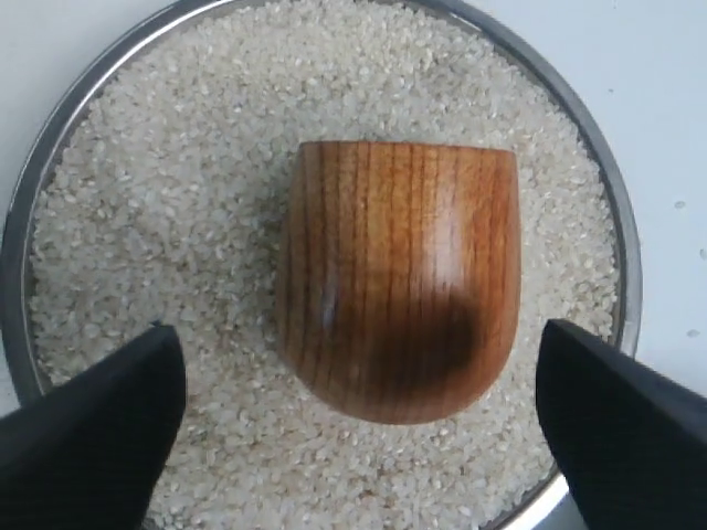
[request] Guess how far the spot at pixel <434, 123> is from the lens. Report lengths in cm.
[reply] 22.0 cm
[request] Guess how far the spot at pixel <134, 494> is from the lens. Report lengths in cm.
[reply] 9.3 cm
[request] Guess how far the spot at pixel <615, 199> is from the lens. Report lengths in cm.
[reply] 22.0 cm
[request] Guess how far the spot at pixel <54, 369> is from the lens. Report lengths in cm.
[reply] 18.8 cm
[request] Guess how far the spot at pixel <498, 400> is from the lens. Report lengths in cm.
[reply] 19.9 cm
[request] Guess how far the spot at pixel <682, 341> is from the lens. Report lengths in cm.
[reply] 24.6 cm
